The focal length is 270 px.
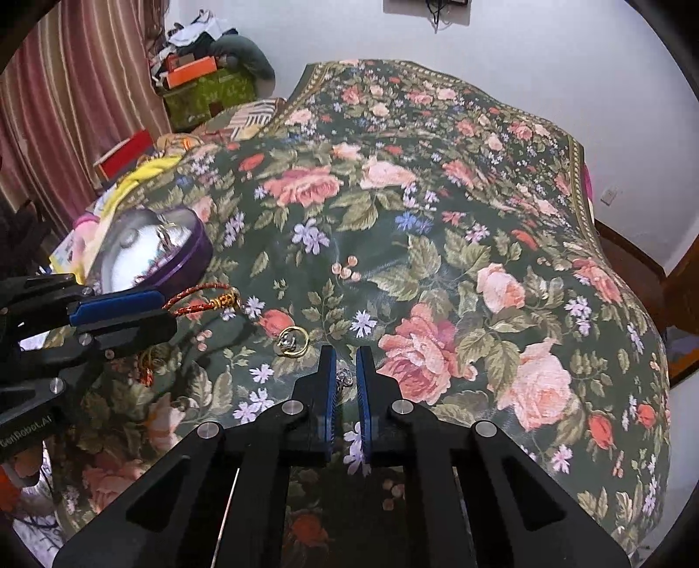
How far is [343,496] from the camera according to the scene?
9.9cm

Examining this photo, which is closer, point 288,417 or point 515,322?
point 288,417

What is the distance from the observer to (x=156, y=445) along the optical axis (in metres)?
0.11

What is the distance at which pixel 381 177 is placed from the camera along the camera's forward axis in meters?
0.22

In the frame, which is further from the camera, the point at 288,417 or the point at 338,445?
the point at 338,445

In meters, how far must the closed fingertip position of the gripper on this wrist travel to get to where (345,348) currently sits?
0.03

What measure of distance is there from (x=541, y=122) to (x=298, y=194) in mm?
707

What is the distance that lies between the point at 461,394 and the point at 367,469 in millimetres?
59

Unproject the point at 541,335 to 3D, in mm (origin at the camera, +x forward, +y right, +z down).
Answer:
(120, 113, 26)

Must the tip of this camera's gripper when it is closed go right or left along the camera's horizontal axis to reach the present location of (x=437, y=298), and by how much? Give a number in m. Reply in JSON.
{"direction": "right", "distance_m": 0.056}

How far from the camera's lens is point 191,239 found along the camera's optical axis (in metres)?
0.17

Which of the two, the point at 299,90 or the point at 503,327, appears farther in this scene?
the point at 299,90

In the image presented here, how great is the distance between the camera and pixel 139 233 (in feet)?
0.62

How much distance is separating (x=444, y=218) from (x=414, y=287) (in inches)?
2.36

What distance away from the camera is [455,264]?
15.6cm

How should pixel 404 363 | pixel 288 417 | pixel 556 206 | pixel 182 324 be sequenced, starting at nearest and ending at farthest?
1. pixel 288 417
2. pixel 404 363
3. pixel 182 324
4. pixel 556 206

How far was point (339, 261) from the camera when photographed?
0.563ft

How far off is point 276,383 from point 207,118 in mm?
1607

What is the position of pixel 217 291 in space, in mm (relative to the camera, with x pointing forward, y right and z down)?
(184, -90, 2)

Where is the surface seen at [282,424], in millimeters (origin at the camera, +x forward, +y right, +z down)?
(70, -17, 39)

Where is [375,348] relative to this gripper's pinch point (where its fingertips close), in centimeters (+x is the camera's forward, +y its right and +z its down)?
(2.3, 1.9, -0.3)

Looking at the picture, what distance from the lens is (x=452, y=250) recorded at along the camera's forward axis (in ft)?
0.53

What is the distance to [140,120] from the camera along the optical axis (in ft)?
3.52

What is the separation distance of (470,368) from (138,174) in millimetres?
584

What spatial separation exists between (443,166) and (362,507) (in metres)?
0.35

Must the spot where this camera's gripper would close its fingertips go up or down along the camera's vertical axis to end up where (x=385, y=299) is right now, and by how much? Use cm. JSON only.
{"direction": "up", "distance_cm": 3.0}

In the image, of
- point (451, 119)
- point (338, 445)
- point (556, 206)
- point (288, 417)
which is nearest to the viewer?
point (288, 417)
